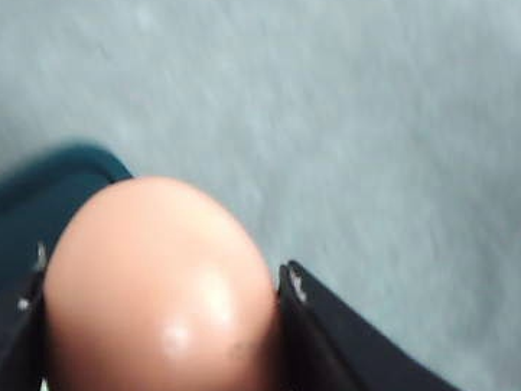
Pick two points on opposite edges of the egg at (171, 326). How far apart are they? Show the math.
Real size: about 3.8 cm
Edges: (46, 326), (279, 326)
Size in pixels = 279 - 46 = 233 px
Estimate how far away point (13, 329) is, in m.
0.10
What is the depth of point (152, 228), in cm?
10.6
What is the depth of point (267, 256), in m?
0.34
